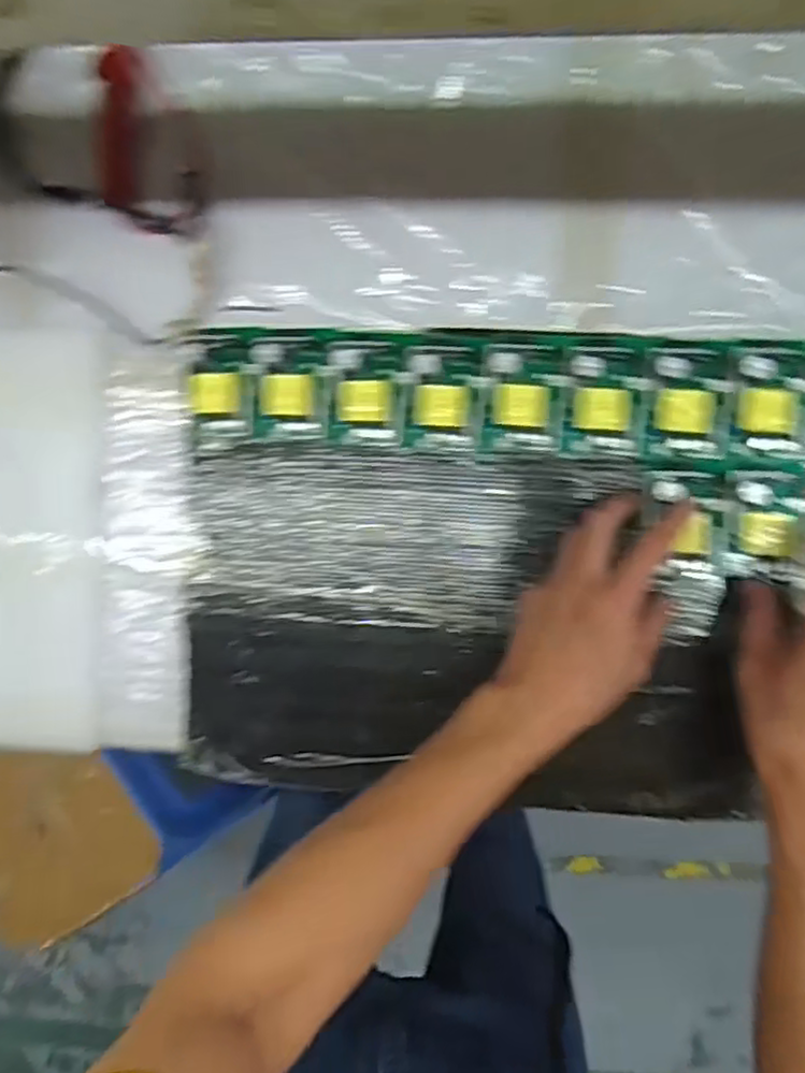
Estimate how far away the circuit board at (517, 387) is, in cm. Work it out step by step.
Edges: (525, 333), (519, 456)
True span: about 9.0 cm
Span in pixels = sqrt((525 - 519)^2 + (456 - 333)^2) = 123 px
Focal length: about 730 px
Distance from the camera = focal length * true span / span in pixels = 730 * 9.0 / 123 = 53.4 cm
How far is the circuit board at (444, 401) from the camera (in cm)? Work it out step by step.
Edges: (448, 331), (441, 455)
True span: about 9.2 cm
Span in pixels = sqrt((448 - 441)^2 + (455 - 331)^2) = 124 px
Distance from the camera = focal length * true span / span in pixels = 730 * 9.2 / 124 = 54.2 cm
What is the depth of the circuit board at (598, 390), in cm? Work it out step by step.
Edges: (604, 335), (601, 458)
True span: about 8.7 cm
Span in pixels = sqrt((604 - 601)^2 + (458 - 335)^2) = 123 px
Distance from the camera = focal length * true span / span in pixels = 730 * 8.7 / 123 = 51.6 cm
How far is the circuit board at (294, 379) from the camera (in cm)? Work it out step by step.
Edges: (291, 331), (289, 439)
True span: about 8.1 cm
Span in pixels = sqrt((291 - 289)^2 + (439 - 331)^2) = 108 px
Distance from the camera = focal length * true span / span in pixels = 730 * 8.1 / 108 = 54.8 cm
